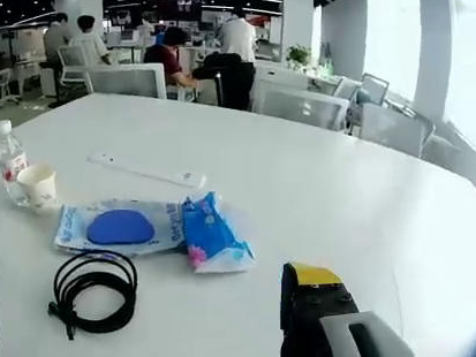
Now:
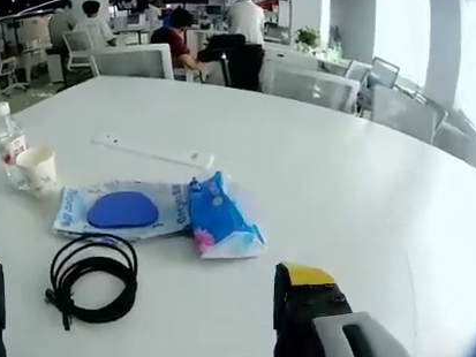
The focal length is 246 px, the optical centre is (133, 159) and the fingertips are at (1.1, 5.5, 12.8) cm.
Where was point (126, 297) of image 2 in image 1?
[126, 309]
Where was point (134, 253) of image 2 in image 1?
[133, 269]
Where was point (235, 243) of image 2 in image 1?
[227, 258]
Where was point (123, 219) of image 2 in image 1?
[121, 236]
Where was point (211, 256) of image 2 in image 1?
[204, 270]
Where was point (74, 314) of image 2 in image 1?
[77, 325]
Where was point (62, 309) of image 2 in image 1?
[66, 320]
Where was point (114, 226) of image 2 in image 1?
[112, 242]
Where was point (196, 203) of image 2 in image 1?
[190, 221]
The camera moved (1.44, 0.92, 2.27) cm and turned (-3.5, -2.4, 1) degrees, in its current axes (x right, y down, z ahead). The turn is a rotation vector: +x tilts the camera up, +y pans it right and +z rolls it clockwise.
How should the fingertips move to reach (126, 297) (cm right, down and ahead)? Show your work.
Same point in image 1: (126, 309)
Lens distortion: noticeable, but triangulation still works here
Corrected for the turn = (126, 309) rotated by (3.5, 2.4, -1) degrees = (139, 289)
Disparity in x = 139 - 126 = 13 px
Pixels from centre = 139 - 133 = 6 px
Depth = (focal length · move right - pixels from centre · move ahead) / disparity = (246 · 1.44 - 6 · 2.27) / 13 = (354.24 - 13.62) / 13 = 340.62 / 13 = 26.2 cm
Right of the camera ≈ -0.8 cm
Down from the camera ≈ 16.6 cm
From the fingertips = (right, down, depth) - fingertips = (-0.8, 16.6, 26.2) - (1.1, 5.5, 12.8) = (-1.9, 11.1, 13.4) cm
Between the fingers? no
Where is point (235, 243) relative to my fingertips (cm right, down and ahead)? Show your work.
Same point in image 1: (227, 258)
Lens distortion: too large to triangulate
Depth by eye ≈ 28.5 cm
Right of the camera ≈ 13.3 cm
Down from the camera ≈ 10.9 cm
From the fingertips = (right, down, depth) - fingertips = (13.3, 10.9, 28.5) - (1.1, 5.5, 12.8) = (12.2, 5.4, 15.7) cm
Between the fingers? no
